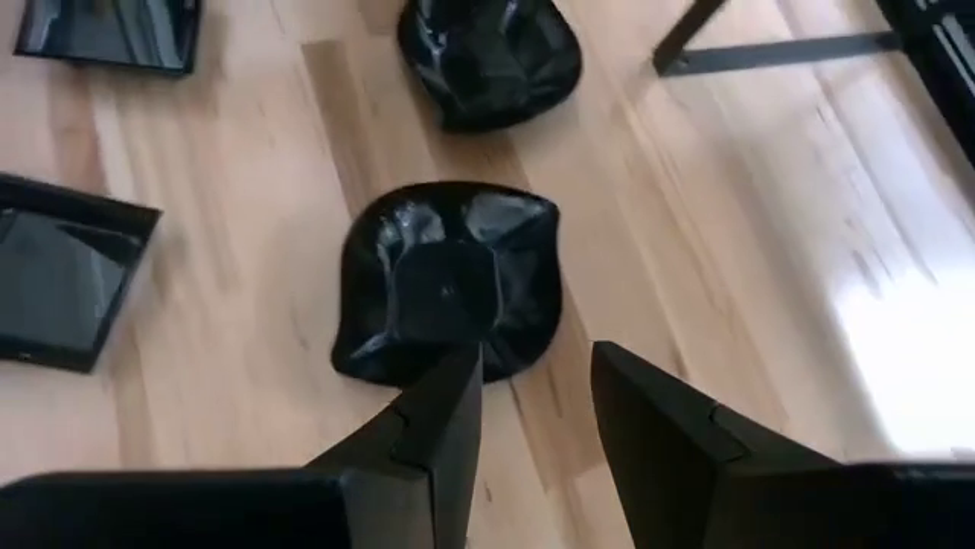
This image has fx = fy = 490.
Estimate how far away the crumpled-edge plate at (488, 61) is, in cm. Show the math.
Actual size ~ 8.5 cm
Opposite edges: (409, 66), (582, 66)
Size in the image = 582 - 409 = 173 px
Depth = focal length * actual size / size in the image = 490 * 8.5 / 173 = 24.1 cm
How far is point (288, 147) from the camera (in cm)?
21.9
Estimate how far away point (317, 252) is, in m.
0.209
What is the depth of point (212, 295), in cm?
19.4
